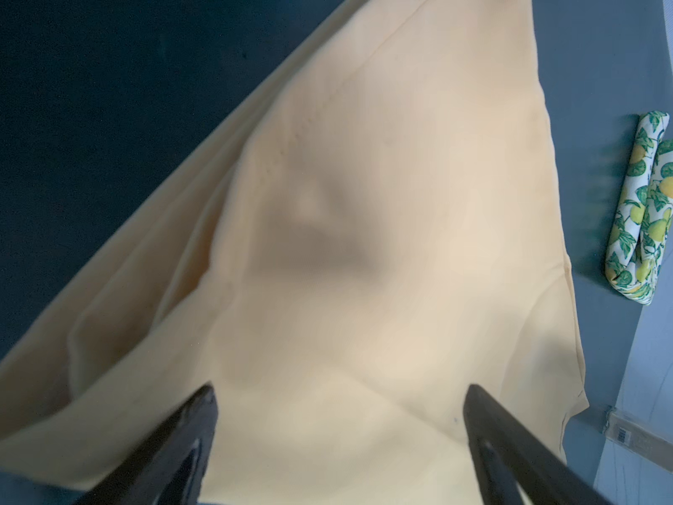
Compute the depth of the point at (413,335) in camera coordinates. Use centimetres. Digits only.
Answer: 14.4
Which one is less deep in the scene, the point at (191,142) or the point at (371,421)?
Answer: point at (191,142)
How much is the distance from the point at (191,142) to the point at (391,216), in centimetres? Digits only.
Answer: 8.0
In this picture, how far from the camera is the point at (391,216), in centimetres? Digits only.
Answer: 12.4
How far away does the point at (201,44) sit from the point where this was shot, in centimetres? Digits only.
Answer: 8.1
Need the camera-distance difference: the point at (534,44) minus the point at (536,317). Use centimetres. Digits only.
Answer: -6.6
